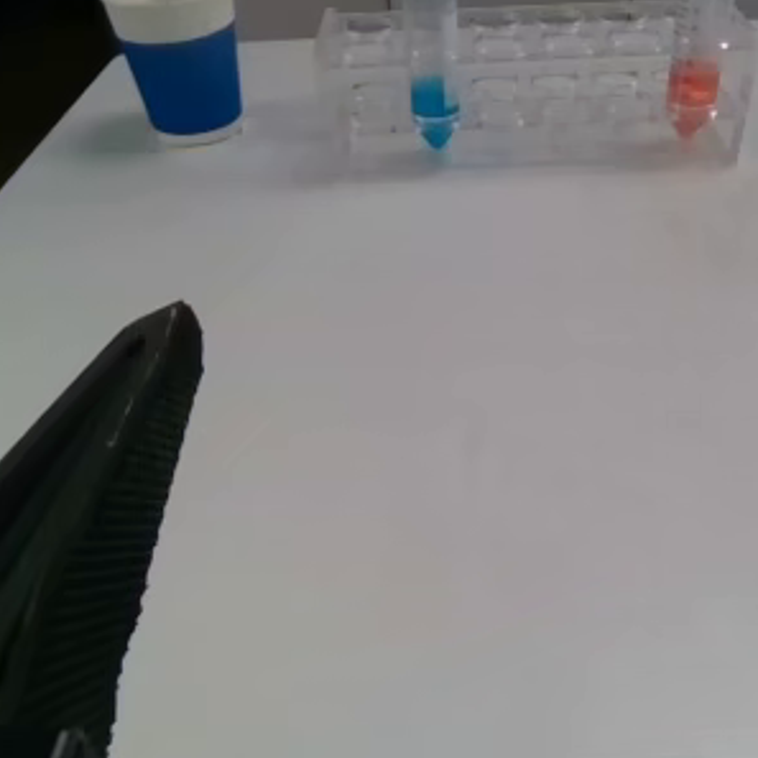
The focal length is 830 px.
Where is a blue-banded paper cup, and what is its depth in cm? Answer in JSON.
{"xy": [172, 6], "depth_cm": 46.1}
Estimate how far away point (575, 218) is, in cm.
43.4
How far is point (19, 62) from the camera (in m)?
2.811
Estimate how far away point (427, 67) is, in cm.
45.0
